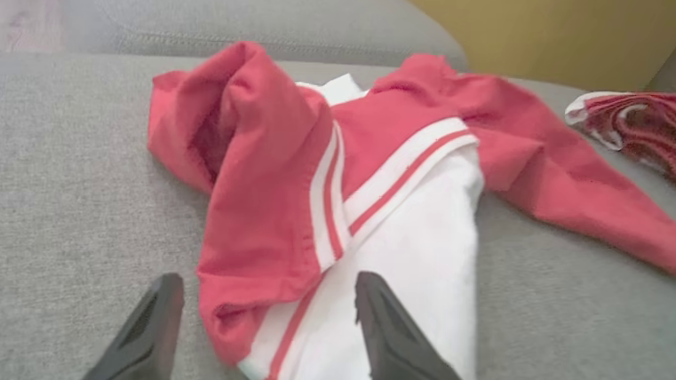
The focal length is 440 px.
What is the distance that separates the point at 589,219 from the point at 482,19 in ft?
1.931

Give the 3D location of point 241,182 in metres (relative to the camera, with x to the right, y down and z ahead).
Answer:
(-0.032, -0.003, 0.143)

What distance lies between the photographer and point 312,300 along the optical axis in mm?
156

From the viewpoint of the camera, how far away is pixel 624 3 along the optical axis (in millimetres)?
677

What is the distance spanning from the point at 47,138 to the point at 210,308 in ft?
0.462

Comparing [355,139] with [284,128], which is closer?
[284,128]

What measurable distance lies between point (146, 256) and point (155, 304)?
0.264 feet

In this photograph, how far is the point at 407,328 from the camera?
0.086 m

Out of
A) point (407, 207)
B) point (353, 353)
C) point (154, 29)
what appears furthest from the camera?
point (154, 29)

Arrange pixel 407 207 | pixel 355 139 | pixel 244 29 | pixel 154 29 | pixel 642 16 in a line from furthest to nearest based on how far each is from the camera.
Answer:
pixel 642 16, pixel 244 29, pixel 154 29, pixel 355 139, pixel 407 207

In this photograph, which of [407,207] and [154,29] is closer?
[407,207]

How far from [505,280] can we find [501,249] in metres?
0.021

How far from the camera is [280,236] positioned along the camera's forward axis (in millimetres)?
155

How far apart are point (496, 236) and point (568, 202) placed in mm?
51

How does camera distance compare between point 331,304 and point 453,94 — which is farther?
point 453,94

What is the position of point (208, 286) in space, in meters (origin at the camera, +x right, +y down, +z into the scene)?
(-0.044, 0.032, 0.140)

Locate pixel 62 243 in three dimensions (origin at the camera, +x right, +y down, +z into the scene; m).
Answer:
(-0.105, 0.019, 0.150)

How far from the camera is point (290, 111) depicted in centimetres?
15.0

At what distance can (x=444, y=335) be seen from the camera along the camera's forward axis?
141mm

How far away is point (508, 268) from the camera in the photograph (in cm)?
21.9

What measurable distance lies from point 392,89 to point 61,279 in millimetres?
168

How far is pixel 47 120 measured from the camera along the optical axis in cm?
20.9

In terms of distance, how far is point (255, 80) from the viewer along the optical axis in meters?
0.137
